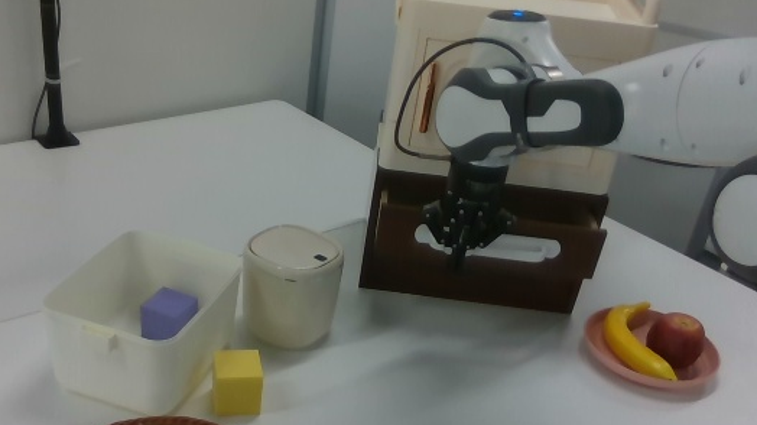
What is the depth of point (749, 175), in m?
0.65
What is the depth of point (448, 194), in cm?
116.7
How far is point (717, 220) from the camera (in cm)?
68.0
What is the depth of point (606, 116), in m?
0.80
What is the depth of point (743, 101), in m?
0.70
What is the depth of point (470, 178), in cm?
112.5
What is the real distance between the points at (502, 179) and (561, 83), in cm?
29.3
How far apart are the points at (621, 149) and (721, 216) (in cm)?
17.0
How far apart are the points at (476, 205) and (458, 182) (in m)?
0.05
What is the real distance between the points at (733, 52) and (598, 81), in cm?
11.7
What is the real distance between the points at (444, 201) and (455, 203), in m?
0.02
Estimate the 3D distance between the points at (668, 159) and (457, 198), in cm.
38.6
